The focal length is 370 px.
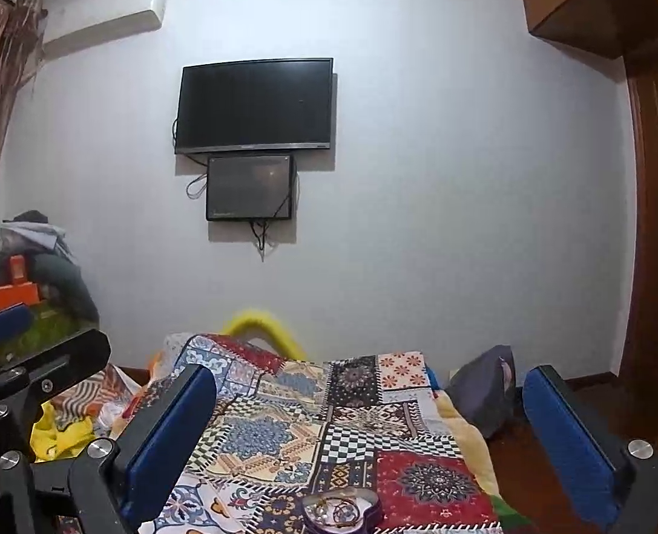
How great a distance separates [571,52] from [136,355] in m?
2.92

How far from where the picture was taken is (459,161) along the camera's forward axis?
5.320 feet

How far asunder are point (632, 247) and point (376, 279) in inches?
59.38

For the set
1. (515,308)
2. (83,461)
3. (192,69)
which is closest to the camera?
(83,461)

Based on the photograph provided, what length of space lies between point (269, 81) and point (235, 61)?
207 mm

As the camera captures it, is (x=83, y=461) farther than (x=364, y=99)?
No

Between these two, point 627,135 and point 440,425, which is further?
point 627,135

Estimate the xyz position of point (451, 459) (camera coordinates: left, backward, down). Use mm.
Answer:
(-202, -551, 329)

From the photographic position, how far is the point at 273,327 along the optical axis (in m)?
1.69

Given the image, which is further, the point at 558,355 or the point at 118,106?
the point at 558,355

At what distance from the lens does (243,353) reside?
1.01 m

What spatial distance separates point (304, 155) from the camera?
1630 millimetres

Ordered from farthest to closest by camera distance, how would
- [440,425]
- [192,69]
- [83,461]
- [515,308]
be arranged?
[515,308] → [192,69] → [440,425] → [83,461]

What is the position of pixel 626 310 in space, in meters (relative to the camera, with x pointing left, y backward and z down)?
(-1.717, -1.662, 0.261)

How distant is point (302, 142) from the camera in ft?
5.11

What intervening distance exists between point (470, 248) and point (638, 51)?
1.59 metres

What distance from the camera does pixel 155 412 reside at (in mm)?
95

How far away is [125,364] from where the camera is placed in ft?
5.75

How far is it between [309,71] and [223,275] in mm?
1010

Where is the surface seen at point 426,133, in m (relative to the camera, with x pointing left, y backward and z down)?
(-0.441, -1.609, -0.620)

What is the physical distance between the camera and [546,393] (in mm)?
101

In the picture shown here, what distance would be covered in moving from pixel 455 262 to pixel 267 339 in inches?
37.08

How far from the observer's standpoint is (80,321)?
65.68 inches
